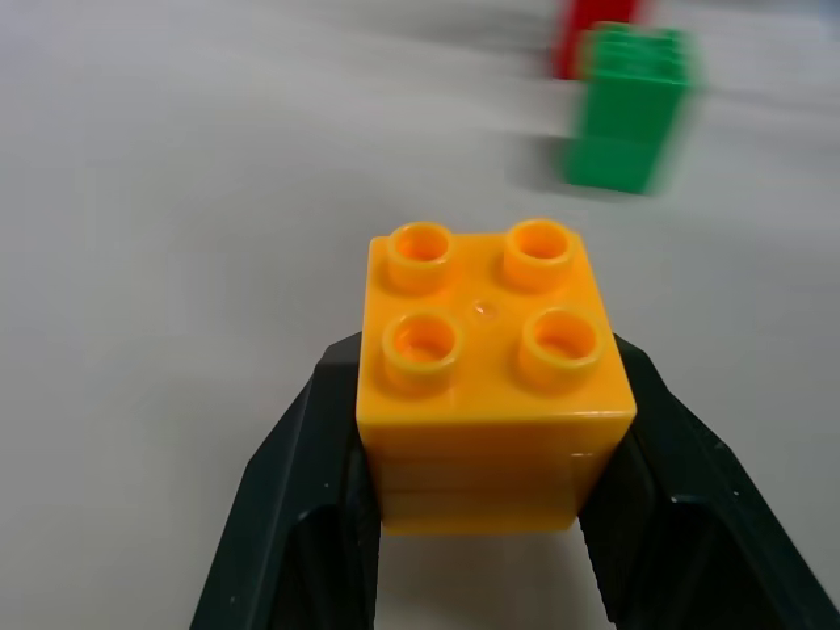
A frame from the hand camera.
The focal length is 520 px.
Can you tell whether the green cube at pixel (629, 110) is broader than 5 centimeters?

No

How long would the green cube at pixel (629, 110) be if I held it up to a ruler? Tell me briefly.

Best guess, 5.0 centimeters.

Along the viewing direction, how far away is the green cube at pixel (629, 110)? Tell me briefly.

Maybe 15.2 centimeters.

How far off is the yellow cube at pixel (492, 369) from whoever took this picture? Tell me briefly.

Maybe 6.6 centimeters.

How far apart are the yellow cube at pixel (492, 369) and the green cube at pixel (629, 110) in real space, point to point? Tell me briefly.

Roughly 12.2 centimeters in a straight line.

